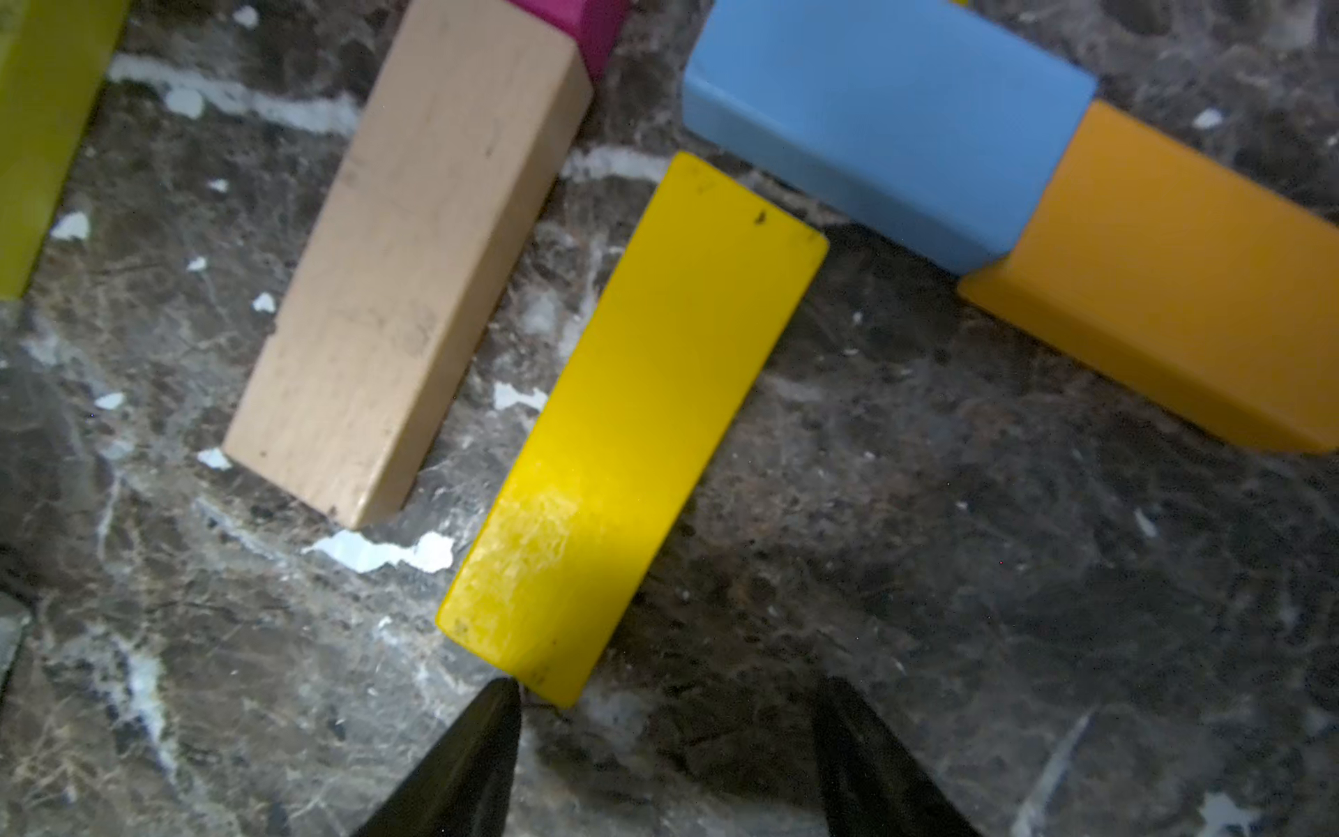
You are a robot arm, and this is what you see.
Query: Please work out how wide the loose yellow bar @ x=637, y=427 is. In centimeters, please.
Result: 2.9 cm
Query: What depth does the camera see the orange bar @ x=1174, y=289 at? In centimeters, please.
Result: 7.5 cm
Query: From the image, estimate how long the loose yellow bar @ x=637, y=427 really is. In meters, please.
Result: 0.089 m
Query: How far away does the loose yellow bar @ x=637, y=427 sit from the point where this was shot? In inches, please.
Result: 3.2 in
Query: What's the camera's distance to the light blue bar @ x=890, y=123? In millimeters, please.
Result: 76 mm
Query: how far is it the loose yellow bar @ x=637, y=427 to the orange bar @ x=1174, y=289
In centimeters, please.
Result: 8.9 cm
